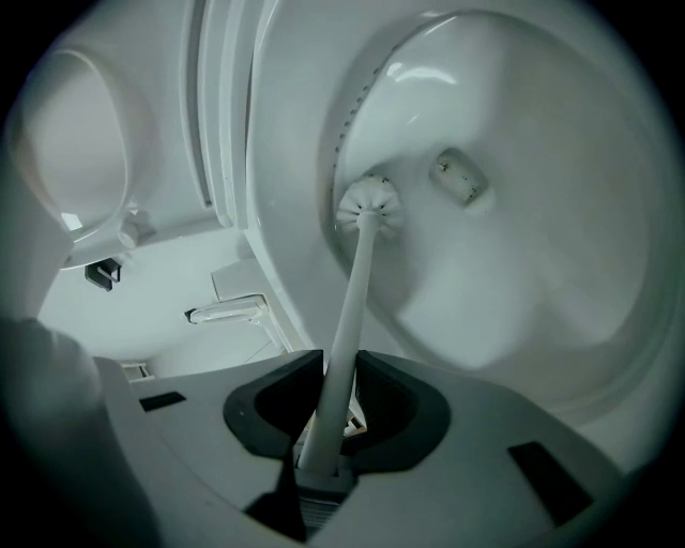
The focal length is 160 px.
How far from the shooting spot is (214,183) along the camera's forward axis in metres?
0.159

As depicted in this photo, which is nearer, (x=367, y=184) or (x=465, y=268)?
(x=367, y=184)

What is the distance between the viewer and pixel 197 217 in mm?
207

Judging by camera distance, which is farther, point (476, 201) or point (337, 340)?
point (476, 201)

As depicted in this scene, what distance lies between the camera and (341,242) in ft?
0.759

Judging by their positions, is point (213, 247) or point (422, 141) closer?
point (422, 141)

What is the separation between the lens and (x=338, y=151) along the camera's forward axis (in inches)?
7.19

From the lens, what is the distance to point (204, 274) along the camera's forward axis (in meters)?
0.955

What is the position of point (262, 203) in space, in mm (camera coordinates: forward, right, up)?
(162, -89, 78)

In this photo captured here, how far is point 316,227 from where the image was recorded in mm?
206

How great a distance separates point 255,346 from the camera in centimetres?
245.2

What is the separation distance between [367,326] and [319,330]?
5.6 cm

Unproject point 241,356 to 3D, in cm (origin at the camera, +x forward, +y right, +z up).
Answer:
(229.1, -170.7, -140.8)

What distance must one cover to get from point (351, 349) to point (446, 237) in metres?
0.230

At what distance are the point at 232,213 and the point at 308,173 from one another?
117 millimetres

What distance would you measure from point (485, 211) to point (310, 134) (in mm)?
270

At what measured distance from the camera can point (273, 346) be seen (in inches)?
101.68

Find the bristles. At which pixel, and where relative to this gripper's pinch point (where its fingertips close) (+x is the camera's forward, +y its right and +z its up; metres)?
(368,207), offset (0.074, 0.038, 0.131)
